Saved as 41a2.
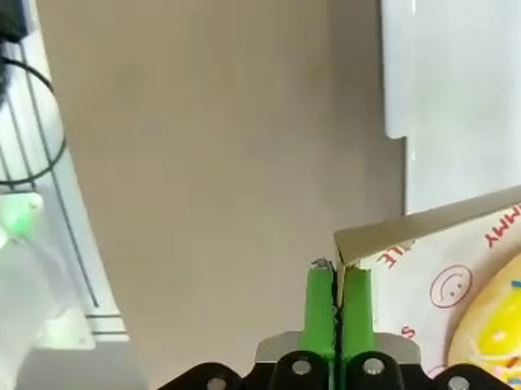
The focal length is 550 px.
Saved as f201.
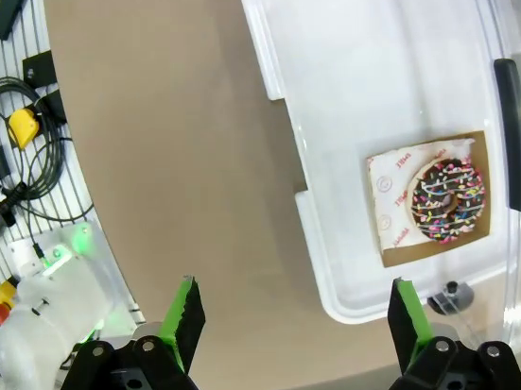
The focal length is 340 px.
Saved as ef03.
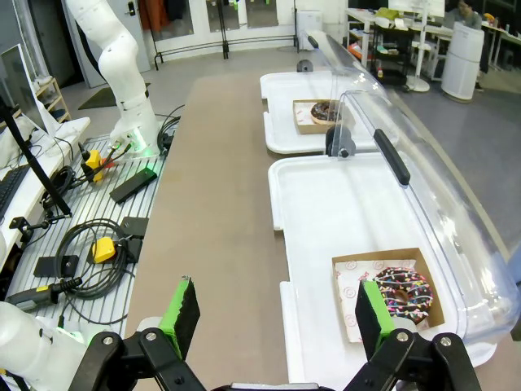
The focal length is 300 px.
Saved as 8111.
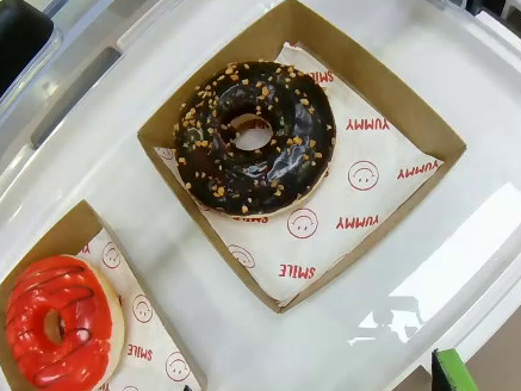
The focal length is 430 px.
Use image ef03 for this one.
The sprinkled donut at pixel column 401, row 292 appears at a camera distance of 361 millimeters.
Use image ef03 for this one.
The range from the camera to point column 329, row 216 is 511 millimeters.
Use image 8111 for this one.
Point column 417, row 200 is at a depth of 250 millimeters.
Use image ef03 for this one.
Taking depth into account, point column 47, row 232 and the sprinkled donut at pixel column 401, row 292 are 915 millimeters apart.
